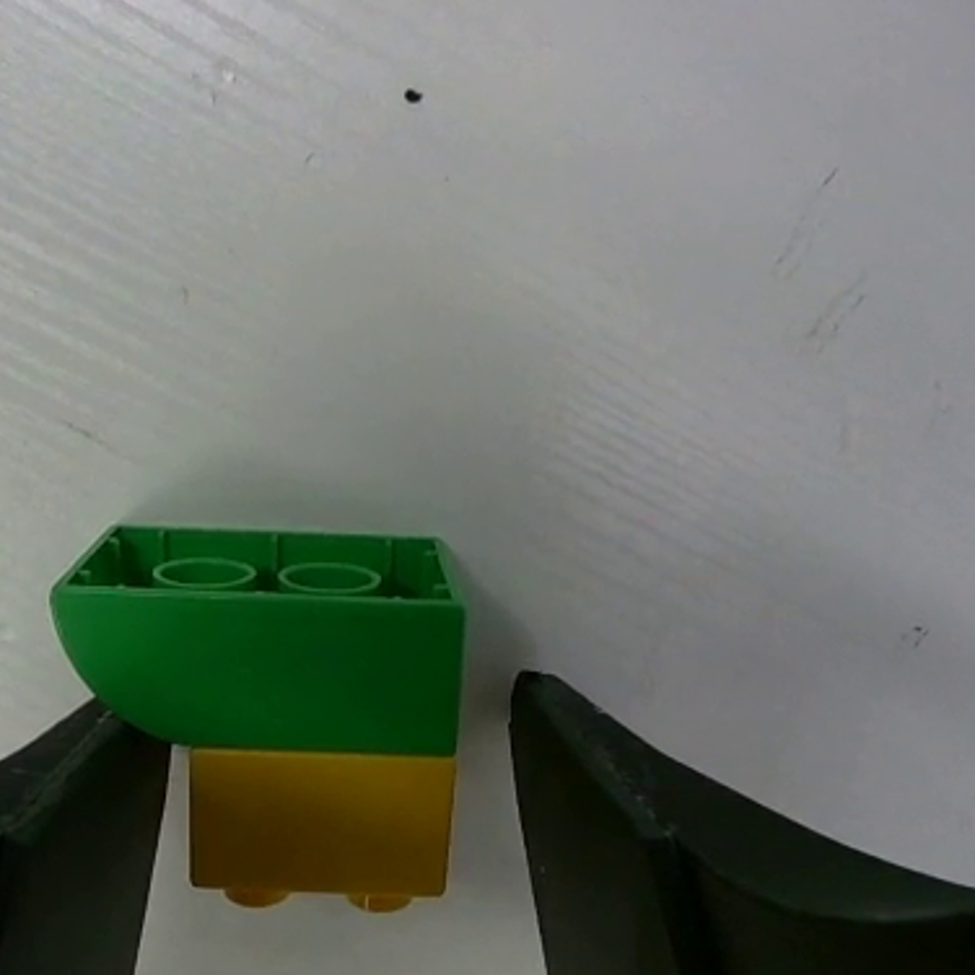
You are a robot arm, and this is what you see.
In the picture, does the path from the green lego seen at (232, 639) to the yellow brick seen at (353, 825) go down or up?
down
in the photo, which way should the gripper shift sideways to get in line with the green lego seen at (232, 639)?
left
